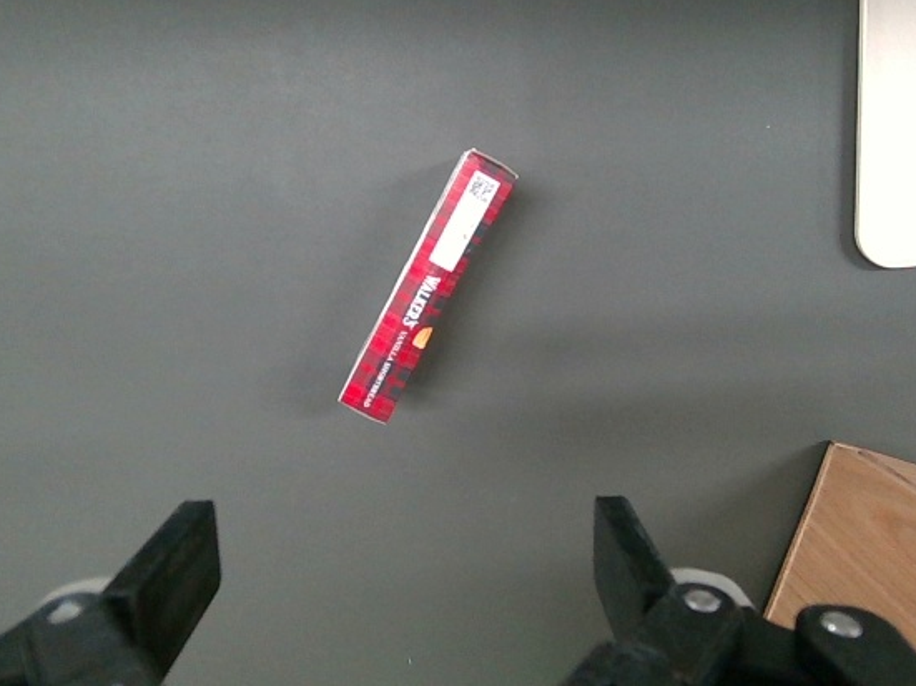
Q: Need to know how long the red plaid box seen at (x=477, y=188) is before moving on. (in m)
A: Physically, the red plaid box seen at (x=477, y=188) is about 0.216 meters in length.
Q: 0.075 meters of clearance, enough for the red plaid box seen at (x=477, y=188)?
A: yes
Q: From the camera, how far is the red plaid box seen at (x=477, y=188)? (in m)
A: The red plaid box seen at (x=477, y=188) lies at roughly 0.463 meters from the camera.
